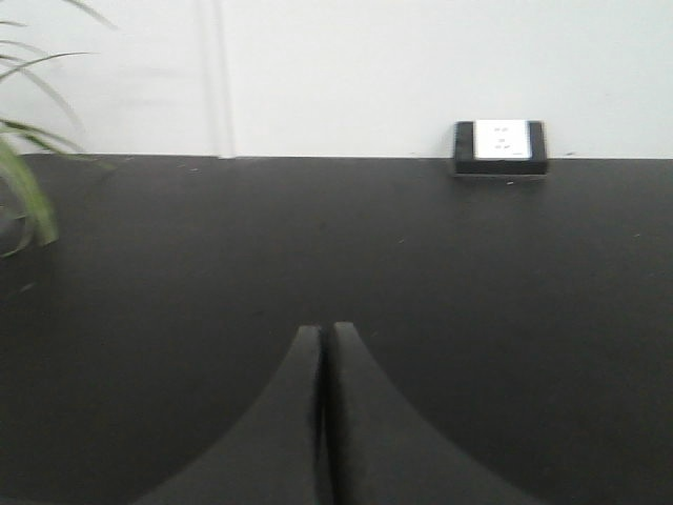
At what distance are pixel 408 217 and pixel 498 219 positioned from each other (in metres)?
0.120

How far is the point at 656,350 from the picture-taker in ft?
1.479

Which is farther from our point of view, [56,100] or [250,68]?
[56,100]

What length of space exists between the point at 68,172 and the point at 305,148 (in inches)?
16.99

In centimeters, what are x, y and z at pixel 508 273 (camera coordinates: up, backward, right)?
(-4.9, -57.8, 20.2)

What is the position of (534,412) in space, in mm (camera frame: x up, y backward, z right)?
(-139, -395, 157)

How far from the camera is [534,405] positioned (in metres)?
0.401

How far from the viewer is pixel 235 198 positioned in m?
0.808

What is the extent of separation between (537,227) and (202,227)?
17.58 inches

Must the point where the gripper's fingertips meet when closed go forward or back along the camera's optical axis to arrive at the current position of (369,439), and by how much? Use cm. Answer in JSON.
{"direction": "back", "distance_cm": 4.8}

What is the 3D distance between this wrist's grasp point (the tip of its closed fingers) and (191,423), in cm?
32.3

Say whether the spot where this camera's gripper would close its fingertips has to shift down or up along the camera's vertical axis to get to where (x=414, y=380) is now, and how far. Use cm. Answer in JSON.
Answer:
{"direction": "down", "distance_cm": 9.6}

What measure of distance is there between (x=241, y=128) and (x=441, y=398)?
27.37 inches

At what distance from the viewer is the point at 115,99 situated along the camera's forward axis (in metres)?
0.987

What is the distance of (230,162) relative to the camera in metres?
0.962

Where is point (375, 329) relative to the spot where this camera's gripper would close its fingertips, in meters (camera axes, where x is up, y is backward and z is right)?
(-0.066, -0.374, 0.047)

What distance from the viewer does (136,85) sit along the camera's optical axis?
968 mm

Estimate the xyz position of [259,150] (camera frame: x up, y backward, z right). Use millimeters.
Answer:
(149, -991, -129)

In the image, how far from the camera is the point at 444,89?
891 mm

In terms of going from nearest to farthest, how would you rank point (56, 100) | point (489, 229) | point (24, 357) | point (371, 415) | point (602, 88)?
point (371, 415) < point (24, 357) < point (489, 229) < point (602, 88) < point (56, 100)

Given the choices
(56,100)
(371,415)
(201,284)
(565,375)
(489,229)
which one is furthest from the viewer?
(56,100)

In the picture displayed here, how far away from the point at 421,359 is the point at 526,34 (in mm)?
614

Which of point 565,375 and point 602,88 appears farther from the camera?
point 602,88

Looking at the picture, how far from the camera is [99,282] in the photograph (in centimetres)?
59.8

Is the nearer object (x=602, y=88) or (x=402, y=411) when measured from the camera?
(x=402, y=411)

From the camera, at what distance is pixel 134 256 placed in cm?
65.1

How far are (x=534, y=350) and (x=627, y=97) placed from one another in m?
0.596
